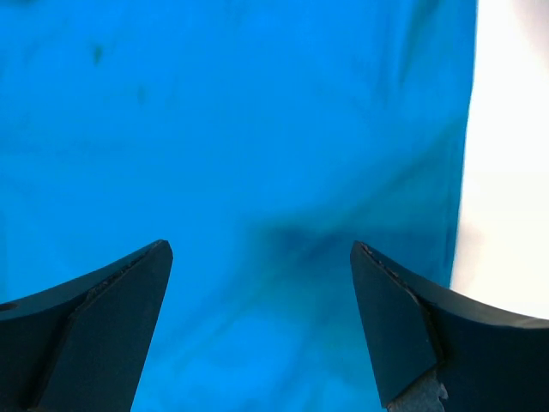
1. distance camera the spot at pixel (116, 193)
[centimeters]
Its depth is about 26.6 cm.
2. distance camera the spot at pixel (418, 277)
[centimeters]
Its depth is about 10.0 cm.
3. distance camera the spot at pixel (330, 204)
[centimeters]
Its depth is about 21.3 cm.
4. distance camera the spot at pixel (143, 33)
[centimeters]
Its depth is about 22.7 cm.
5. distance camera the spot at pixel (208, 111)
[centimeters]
Its depth is about 22.5 cm.
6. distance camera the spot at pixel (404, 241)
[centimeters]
Its depth is about 20.4 cm.
